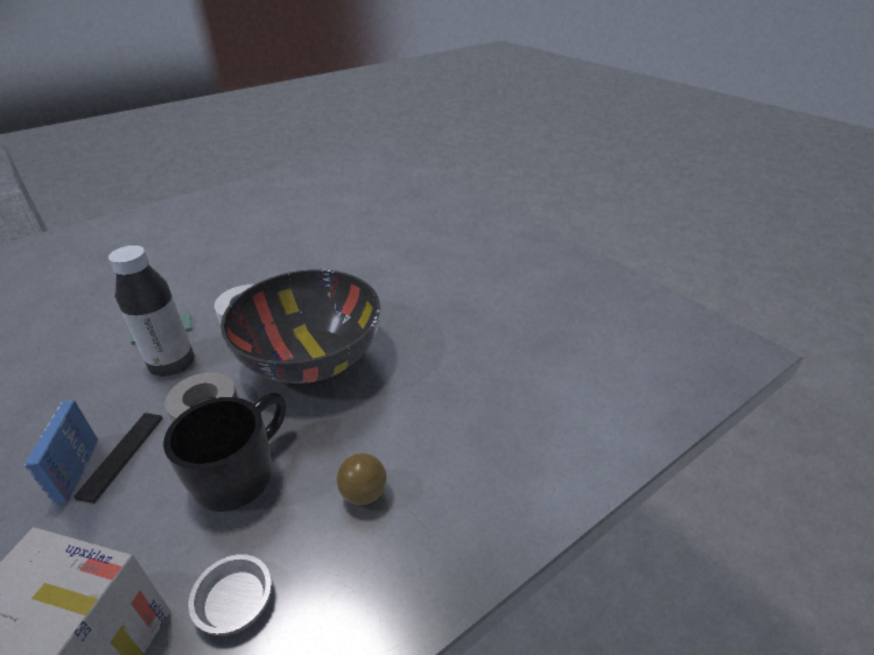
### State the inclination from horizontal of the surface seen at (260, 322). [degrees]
53°

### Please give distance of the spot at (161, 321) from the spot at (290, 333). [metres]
0.13 m

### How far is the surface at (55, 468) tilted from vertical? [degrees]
0°

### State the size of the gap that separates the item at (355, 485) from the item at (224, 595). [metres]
0.07 m

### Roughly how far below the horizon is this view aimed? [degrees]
38°

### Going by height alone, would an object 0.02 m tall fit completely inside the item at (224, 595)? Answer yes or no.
no

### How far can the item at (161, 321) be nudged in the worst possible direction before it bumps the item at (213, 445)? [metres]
0.12 m

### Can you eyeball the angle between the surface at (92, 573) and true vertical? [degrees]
90°

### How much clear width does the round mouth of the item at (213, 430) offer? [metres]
0.06 m

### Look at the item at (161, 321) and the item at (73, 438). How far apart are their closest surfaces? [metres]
0.09 m

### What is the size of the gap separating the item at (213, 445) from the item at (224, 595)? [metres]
0.05 m

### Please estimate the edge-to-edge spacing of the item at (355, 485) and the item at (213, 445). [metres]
0.06 m

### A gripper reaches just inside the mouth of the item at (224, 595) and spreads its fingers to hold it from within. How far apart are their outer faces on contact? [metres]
0.05 m

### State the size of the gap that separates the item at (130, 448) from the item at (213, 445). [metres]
0.06 m

